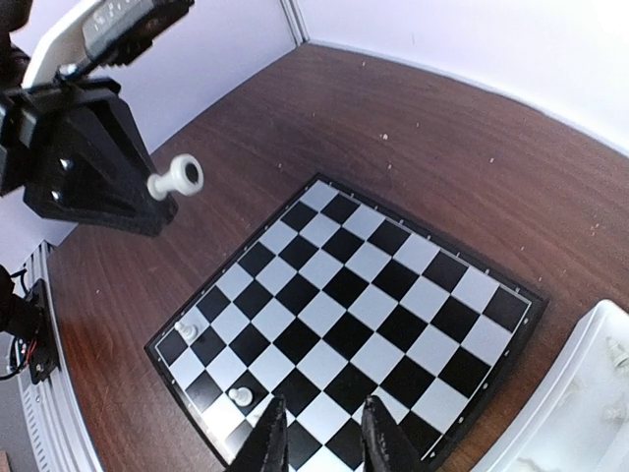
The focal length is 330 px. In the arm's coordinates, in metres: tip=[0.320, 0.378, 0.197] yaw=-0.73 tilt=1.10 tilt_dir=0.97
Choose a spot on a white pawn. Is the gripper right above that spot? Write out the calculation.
White pawn: pixel (187, 329)
Going straight down, the gripper lands at: (381, 437)
Error right in the image ≈ -0.174 m
Error up in the image ≈ 0.099 m
Image right, in the arm's axes = (cos(yaw), sin(yaw)) = (cos(-0.73), sin(-0.73)) = (0.745, -0.667)
Image up, in the arm's axes = (-sin(yaw), cos(yaw)) = (0.667, 0.745)
Move = error right × image right + error up × image up = -0.174 × (0.745, -0.667) + 0.099 × (0.667, 0.745) = (-0.064, 0.190) m
Target = tip + move = (0.320, 0.378) + (-0.064, 0.190) = (0.256, 0.568) m
Distance to move = √((-0.064)² + 0.190²) = 0.200 m
Lined up (within 0.02 m)? 0.200 ≥ 0.02, so no
